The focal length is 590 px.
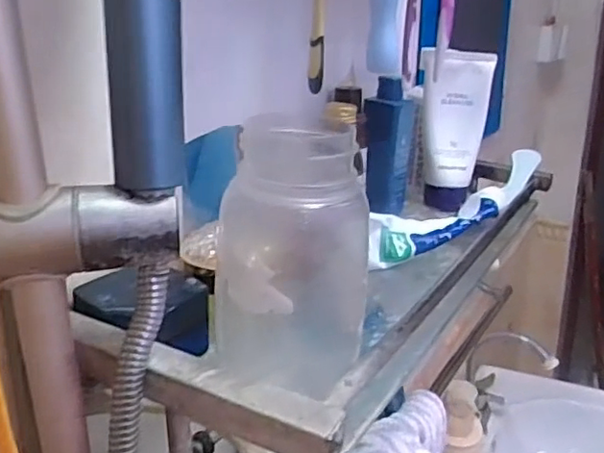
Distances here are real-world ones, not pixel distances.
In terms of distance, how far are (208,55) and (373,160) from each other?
0.718 feet

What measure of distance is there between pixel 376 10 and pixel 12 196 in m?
0.284

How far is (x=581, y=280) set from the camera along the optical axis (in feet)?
5.783

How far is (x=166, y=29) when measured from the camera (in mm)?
264

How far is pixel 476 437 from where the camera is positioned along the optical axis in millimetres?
960

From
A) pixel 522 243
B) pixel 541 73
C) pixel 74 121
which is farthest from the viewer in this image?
pixel 522 243

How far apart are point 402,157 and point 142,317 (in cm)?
36.7

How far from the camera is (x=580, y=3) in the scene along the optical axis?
130.0cm

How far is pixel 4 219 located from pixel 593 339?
185.5 cm

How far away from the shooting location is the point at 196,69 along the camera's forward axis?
1.400ft

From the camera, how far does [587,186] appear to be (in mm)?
1606

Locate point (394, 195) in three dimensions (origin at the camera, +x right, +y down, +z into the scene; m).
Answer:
(0.094, -0.032, 0.595)

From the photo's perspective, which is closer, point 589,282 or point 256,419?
point 256,419

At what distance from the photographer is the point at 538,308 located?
5.333 ft

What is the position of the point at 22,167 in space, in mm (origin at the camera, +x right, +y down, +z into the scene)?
(-119, -25, 259)

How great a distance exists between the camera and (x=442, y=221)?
1.797 ft

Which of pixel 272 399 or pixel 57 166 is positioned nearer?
pixel 272 399

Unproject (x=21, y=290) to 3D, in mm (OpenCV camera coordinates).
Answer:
(-125, 28, 277)

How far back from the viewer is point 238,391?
0.279 meters

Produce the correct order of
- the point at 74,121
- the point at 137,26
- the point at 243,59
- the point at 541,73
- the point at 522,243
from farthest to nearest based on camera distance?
the point at 522,243 → the point at 541,73 → the point at 243,59 → the point at 74,121 → the point at 137,26

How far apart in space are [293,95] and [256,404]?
0.314 m

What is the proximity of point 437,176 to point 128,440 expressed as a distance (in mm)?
431

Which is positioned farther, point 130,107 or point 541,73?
point 541,73
